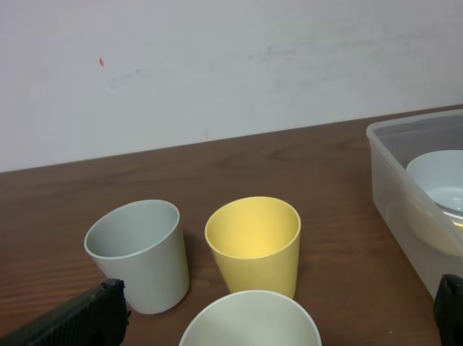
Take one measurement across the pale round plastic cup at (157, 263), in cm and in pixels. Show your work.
Actual size ≈ 10.1 cm
Edges: (115, 209), (183, 297)
Apparent size = √((183 - 115)² + (297 - 209)²) = 111 px
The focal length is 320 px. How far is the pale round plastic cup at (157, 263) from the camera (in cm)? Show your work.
Distance = focal length × actual size / apparent size = 320 × 10.1 / 111 = 29.1 cm
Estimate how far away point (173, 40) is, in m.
0.50
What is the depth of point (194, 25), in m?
0.49
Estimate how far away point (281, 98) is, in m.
0.57
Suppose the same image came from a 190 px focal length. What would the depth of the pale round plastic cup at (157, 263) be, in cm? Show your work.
Distance = focal length × actual size / apparent size = 190 × 10.1 / 111 = 17.3 cm
